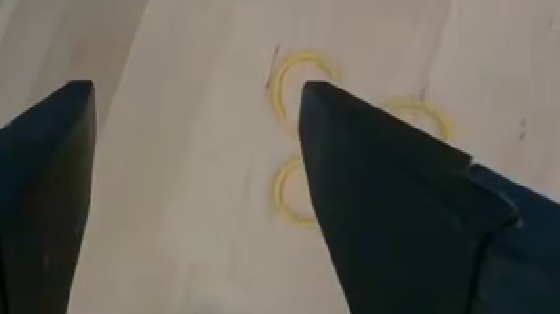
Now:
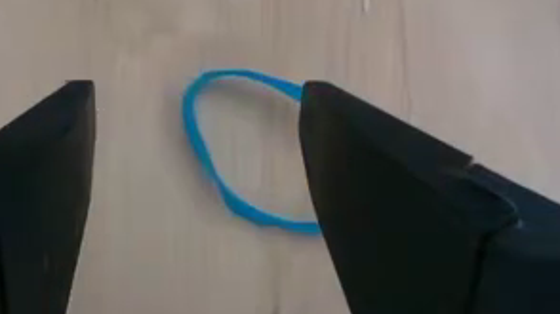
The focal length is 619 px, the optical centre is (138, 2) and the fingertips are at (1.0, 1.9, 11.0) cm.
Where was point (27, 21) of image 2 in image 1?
[488, 42]
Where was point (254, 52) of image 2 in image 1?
out of view
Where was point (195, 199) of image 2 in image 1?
out of view
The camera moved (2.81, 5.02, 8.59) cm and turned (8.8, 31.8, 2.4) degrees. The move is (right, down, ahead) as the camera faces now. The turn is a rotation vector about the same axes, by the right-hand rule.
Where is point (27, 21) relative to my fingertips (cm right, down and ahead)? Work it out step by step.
In image 1: (488, 42)
Lens distortion: small
With the camera's turn undone = (488, 42) rotated by (-8.8, -31.8, -2.4) degrees = (118, 123)
Shift in y = 123 - 21 = 102 px
Pixels from centre = 123 - 2 = 121 px
Depth = (focal length × move down - pixels from centre × move ahead) / shift = (619 × 5.02 - 121 × 8.59) / 102 = (3107.38 - 1039.39) / 102 = 2067.99 / 102 = 20.3 cm
Right of the camera = (x - centre x) × depth / focal length = (27 - 138) × 20.3 / 619 = -3.6 cm
Down from the camera = (y - centre y) × depth / focal length = (21 - 2) × 20.3 / 619 = 0.6 cm
From the fingertips = (right, down, depth) - fingertips = (-3.6, 0.6, 20.3) - (1.0, 1.9, 11.0) = (-4.6, -1.3, 9.3) cm
Between the fingers? no
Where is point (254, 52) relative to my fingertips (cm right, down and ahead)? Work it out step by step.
In image 1: out of view, so can't triangulate
Depth by eye ≈ 20.0 cm
Right of the camera = (x - centre x) × depth / focal length = (254 - 138) × 20.0 / 619 = 3.7 cm
Down from the camera = (y - centre y) × depth / focal length = (52 - 2) × 20.0 / 619 = 1.6 cm
From the fingertips = (right, down, depth) - fingertips = (3.7, 1.6, 20.0) - (1.0, 1.9, 11.0) = (2.7, -0.3, 9.0) cm
Between the fingers? no
